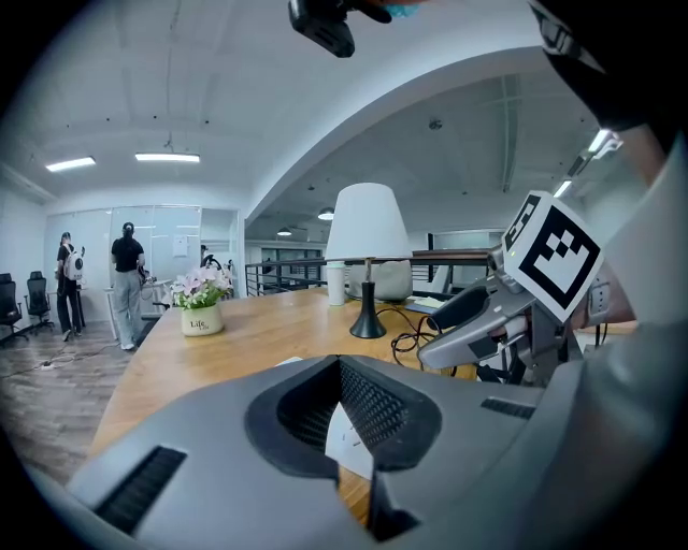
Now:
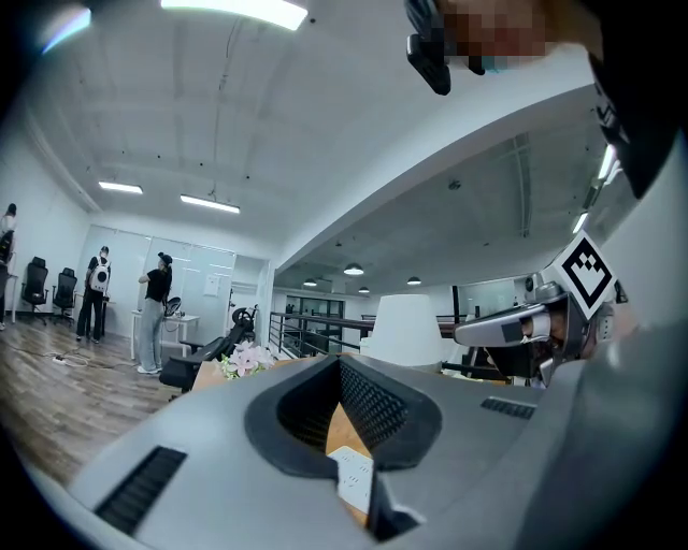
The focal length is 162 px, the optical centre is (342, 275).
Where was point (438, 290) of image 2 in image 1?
[413, 237]
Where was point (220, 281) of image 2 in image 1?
[189, 240]
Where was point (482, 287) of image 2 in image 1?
[457, 236]
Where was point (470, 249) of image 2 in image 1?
[448, 197]
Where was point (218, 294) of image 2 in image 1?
[188, 254]
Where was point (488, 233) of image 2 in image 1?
[467, 182]
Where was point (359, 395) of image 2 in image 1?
on the gripper
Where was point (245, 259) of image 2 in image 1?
[212, 213]
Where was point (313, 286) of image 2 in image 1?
[288, 235]
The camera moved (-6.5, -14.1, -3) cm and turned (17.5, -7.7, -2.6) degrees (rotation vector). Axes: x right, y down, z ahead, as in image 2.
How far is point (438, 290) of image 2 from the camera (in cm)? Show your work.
In image 1: (413, 237)
Lens distortion: too large to triangulate
Depth ≈ 572.5 cm
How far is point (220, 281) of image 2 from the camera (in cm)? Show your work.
In image 1: (189, 240)
Lens distortion: too large to triangulate
Depth ≈ 329.8 cm
